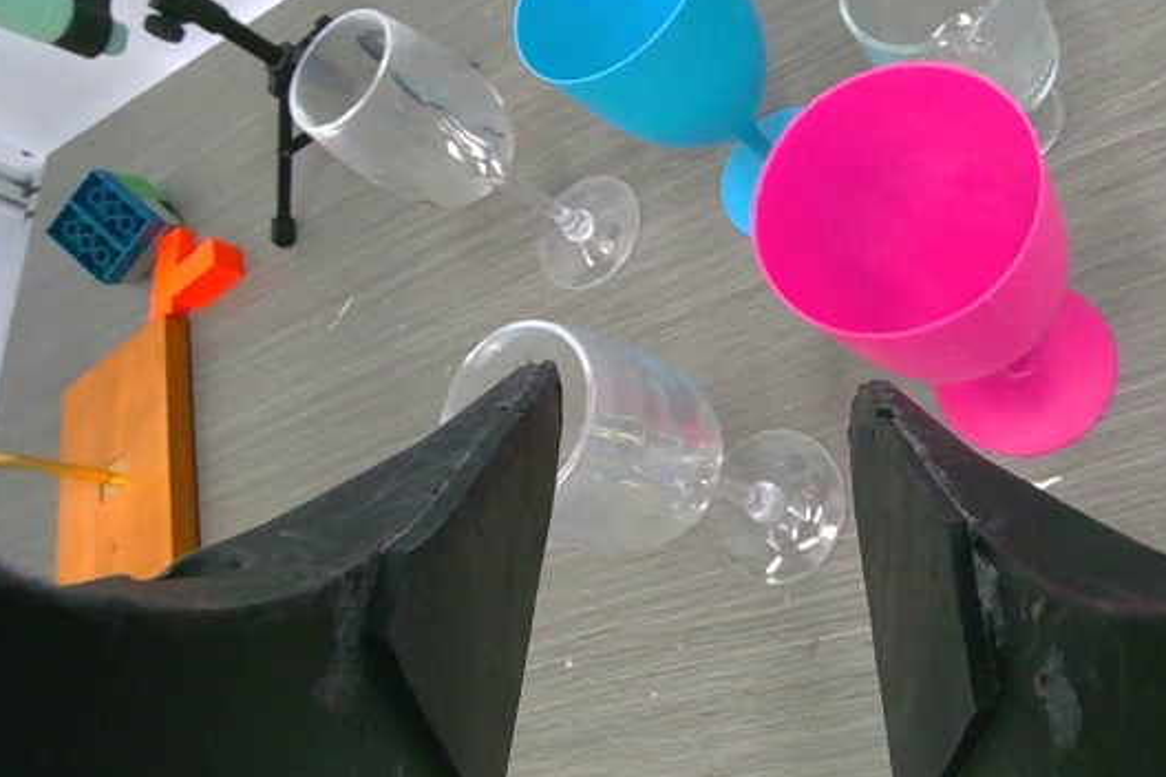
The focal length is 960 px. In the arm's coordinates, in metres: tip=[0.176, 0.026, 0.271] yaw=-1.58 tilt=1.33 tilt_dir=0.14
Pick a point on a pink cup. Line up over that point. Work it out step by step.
Pink cup: pixel (910, 243)
Where the gripper would land: (1061, 580)
Error right in the image: about -0.016 m
Error up in the image: about 0.101 m
Image right, in the arm's axes = (cos(yaw), sin(yaw)) = (cos(-1.58), sin(-1.58)) = (-0.009, -1.000)
Image up, in the arm's axes = (-sin(yaw), cos(yaw)) = (1.000, -0.009)
Move = error right * image right + error up * image up = -0.016 * (-0.009, -1.000) + 0.101 * (1.000, -0.009) = (0.101, 0.015) m
Target = tip + move = (0.176, 0.026) + (0.101, 0.015) = (0.277, 0.041) m
Distance to move = sqrt(0.101^2 + 0.015^2) = 0.102 m
Lined up before the move (within 0.02 m)? 0.102 >= 0.02, so no
